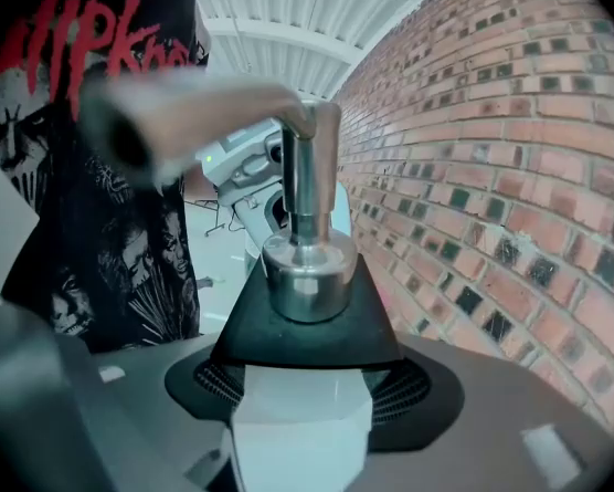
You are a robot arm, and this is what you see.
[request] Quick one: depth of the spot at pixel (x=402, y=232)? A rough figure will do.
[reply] 47 cm
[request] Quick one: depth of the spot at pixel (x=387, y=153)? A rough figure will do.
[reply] 60 cm
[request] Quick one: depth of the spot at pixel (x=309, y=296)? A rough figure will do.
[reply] 6 cm
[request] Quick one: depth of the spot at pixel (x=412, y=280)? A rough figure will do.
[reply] 40 cm
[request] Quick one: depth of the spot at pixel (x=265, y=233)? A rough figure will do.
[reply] 14 cm
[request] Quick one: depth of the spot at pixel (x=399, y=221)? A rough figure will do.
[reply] 49 cm
